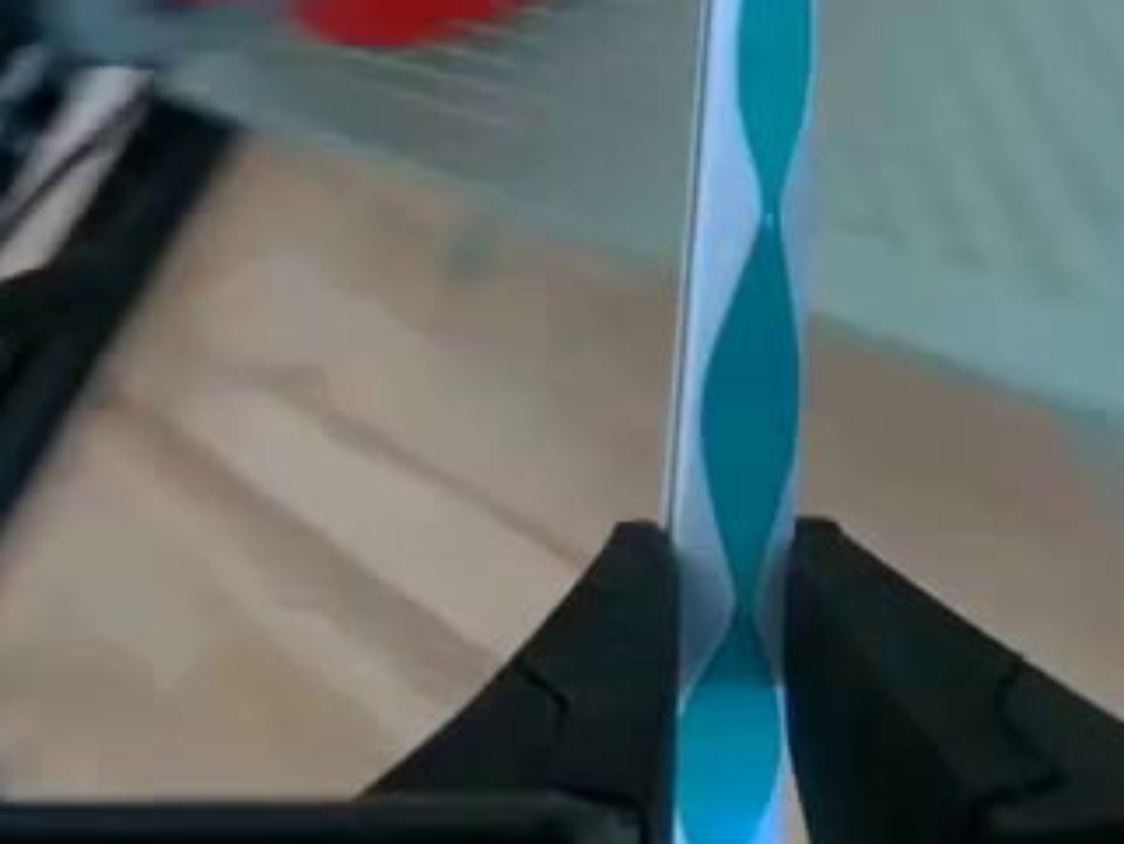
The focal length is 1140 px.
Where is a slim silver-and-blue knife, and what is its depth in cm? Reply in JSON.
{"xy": [744, 264], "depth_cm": 10.5}
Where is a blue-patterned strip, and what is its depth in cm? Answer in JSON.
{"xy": [716, 656], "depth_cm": 9.7}
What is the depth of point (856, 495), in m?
0.361
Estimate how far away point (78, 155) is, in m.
0.678
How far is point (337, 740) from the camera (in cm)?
42.6
